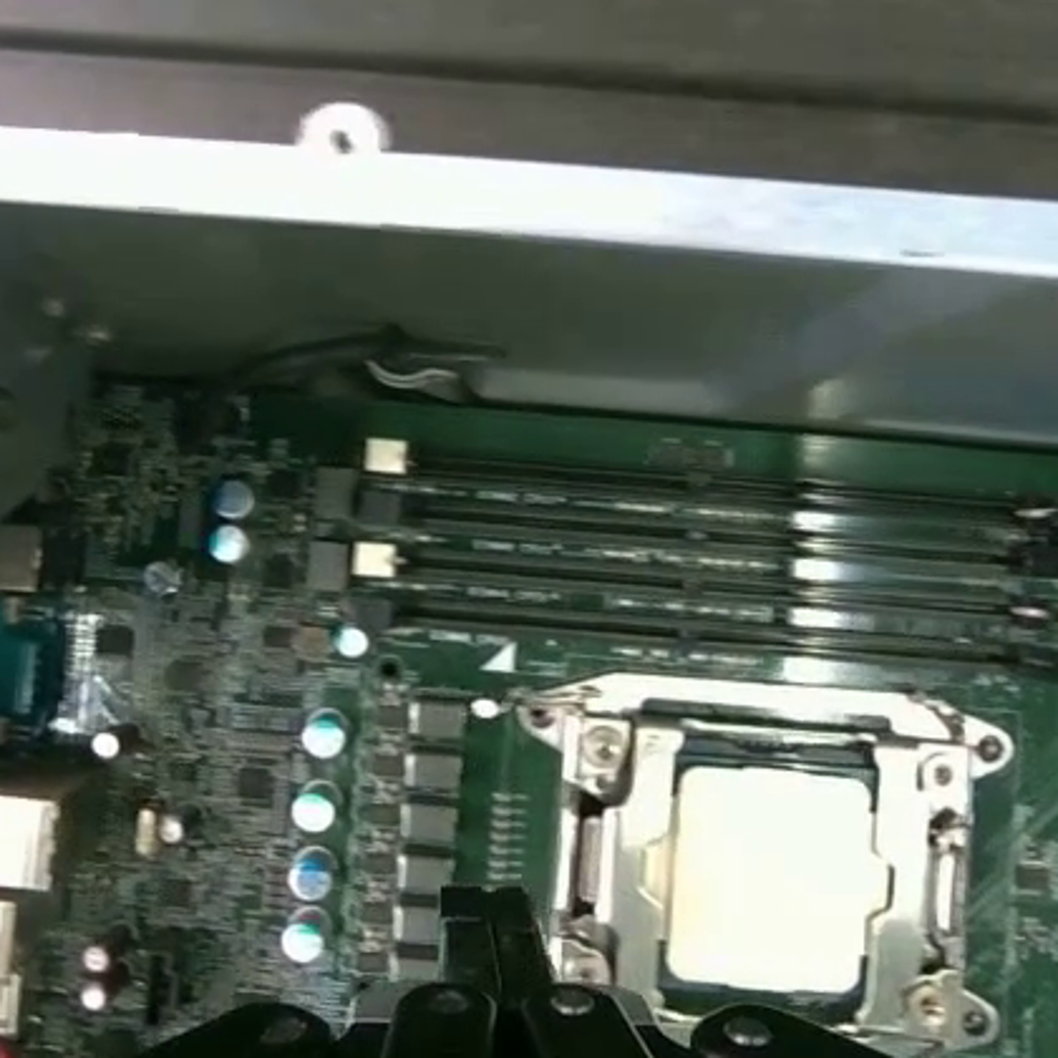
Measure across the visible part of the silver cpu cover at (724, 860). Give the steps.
True size: about 8.2 cm
Endpoints: (560, 849), (965, 878)
Size in the image = sqrt((965 - 560)^2 + (878 - 849)^2) = 406 px
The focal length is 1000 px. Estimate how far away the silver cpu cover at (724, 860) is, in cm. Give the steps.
Depth = focal length * true size / size in the image = 1000 * 8.2 / 406 = 20.2 cm
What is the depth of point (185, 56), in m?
0.064
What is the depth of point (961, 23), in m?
0.062
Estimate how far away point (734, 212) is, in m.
0.063
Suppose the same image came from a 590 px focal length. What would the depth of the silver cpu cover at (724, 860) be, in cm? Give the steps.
Depth = focal length * true size / size in the image = 590 * 8.2 / 406 = 11.9 cm
